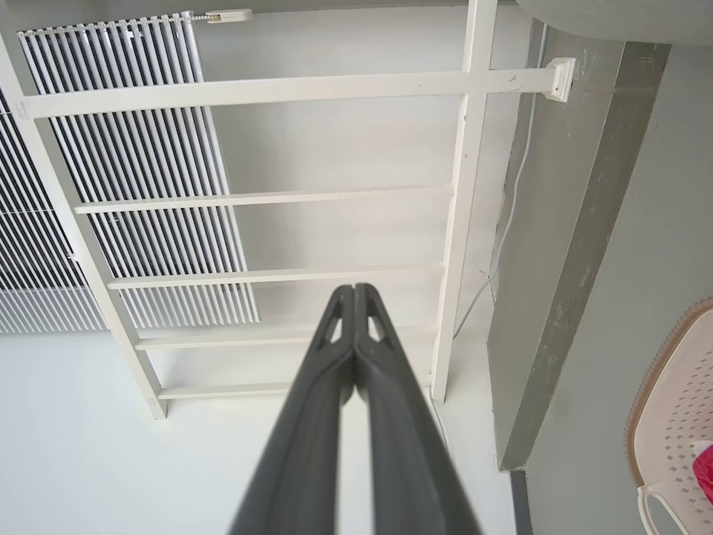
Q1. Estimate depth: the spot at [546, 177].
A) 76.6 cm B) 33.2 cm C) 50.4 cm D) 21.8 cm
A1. A

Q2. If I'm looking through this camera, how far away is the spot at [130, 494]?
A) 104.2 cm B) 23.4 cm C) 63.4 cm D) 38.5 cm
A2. A

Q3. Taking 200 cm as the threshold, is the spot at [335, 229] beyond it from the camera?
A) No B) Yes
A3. A

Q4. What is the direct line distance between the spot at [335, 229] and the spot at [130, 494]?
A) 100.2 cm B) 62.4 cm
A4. A

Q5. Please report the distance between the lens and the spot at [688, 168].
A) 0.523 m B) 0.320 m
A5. A

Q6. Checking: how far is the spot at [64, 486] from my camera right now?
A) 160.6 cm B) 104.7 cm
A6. B

